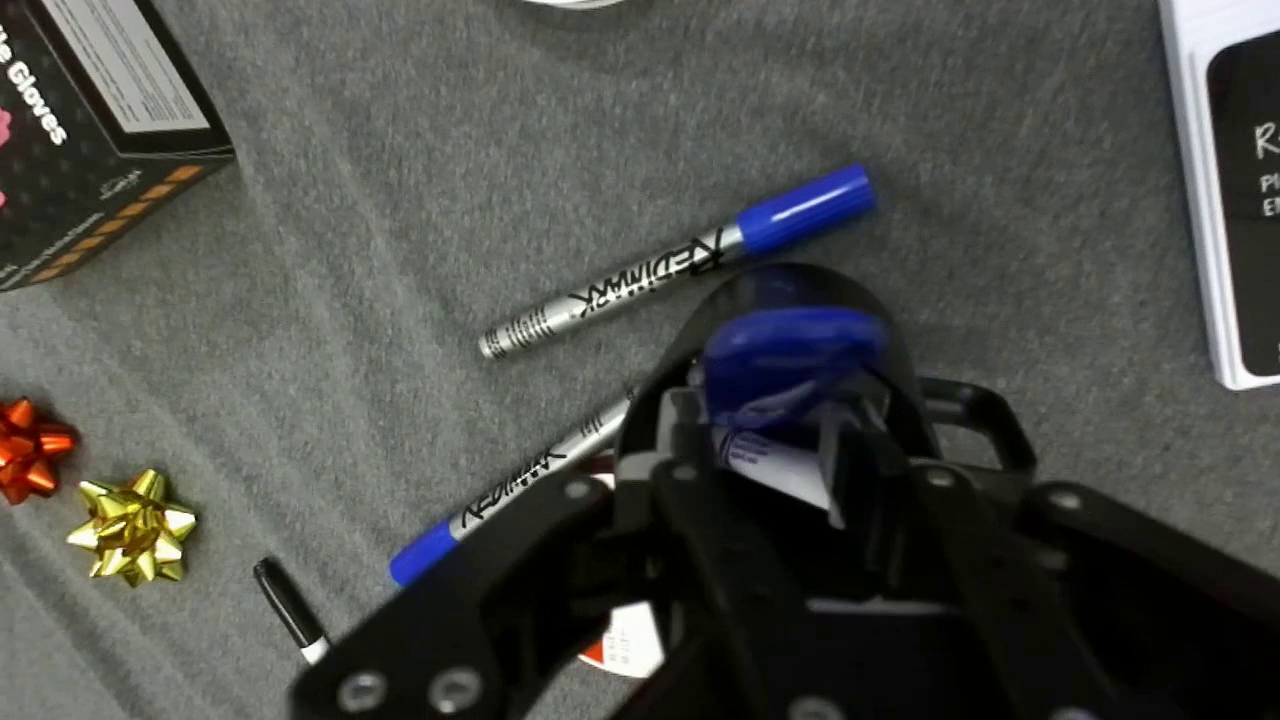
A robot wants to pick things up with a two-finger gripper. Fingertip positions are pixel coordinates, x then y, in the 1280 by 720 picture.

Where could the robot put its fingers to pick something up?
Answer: [[116, 461], [150, 587]]

